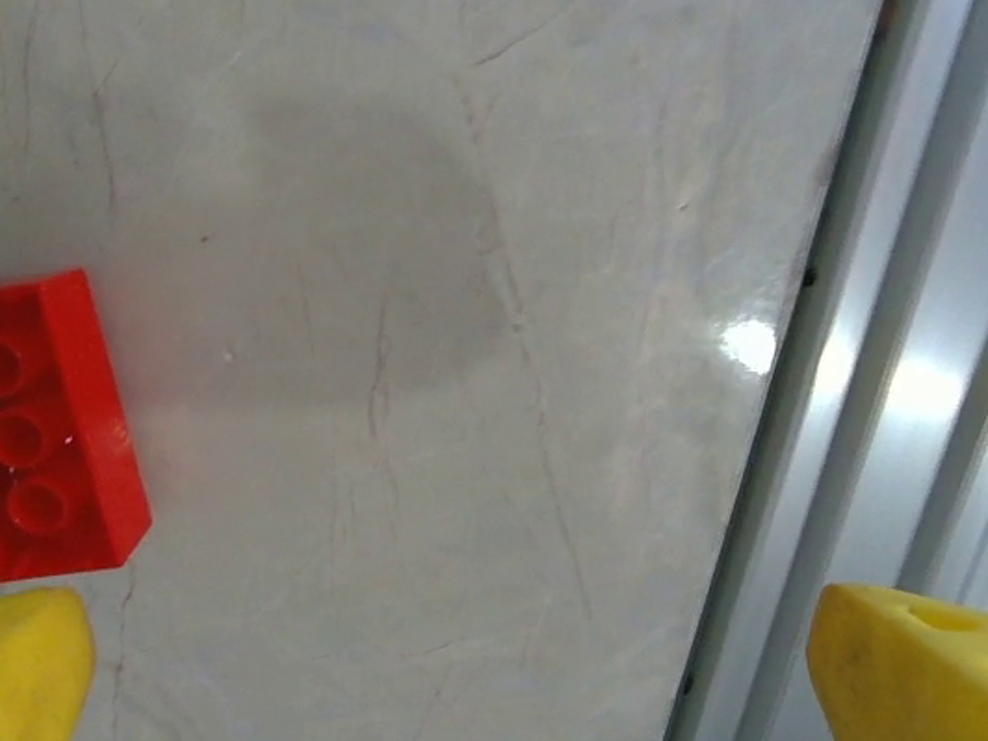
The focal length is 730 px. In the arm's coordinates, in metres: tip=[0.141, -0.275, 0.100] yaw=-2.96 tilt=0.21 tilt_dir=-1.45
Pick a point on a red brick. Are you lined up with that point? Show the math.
Red brick: at (23, 426)
Going straight down, the gripper lands at: (440, 413)
Error right in the picture ≈ -0.086 m
Error up in the picture ≈ 0.006 m
Picture right, in the arm's axes = (cos(yaw), sin(yaw)) = (cos(-2.96), sin(-2.96)) = (-0.984, -0.181)
Picture up, in the arm's axes = (-sin(yaw), cos(yaw)) = (0.181, -0.984)
Move = error right × picture right + error up × picture up = -0.086 × (-0.984, -0.181) + 0.006 × (0.181, -0.984) = (0.086, 0.010) m
New position = tip + move = (0.141, -0.275) + (0.086, 0.010) = (0.227, -0.265) m
Distance to move = √(0.086² + 0.010²) = 0.087 m
Lined up (within 0.02 m)? 0.087 ≥ 0.02, so no
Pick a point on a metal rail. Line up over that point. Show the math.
Metal rail: at (899, 370)
Going straight down, the gripper lands at: (440, 413)
Error right in the picture ≈ 0.112 m
Error up in the picture ≈ 0.010 m
Picture right, in the arm's axes = (cos(yaw), sin(yaw)) = (cos(-2.96), sin(-2.96)) = (-0.984, -0.181)
Picture up, in the arm's axes = (-sin(yaw), cos(yaw)) = (0.181, -0.984)
Move = error right × picture right + error up × picture up = 0.112 × (-0.984, -0.181) + 0.010 × (0.181, -0.984) = (-0.108, -0.030) m
New position = tip + move = (0.141, -0.275) + (-0.108, -0.030) = (0.033, -0.305) m
Distance to move = √((-0.108)² + (-0.030)²) = 0.112 m
Lined up to begin with (within 0.02 m)? 0.112 ≥ 0.02, so no
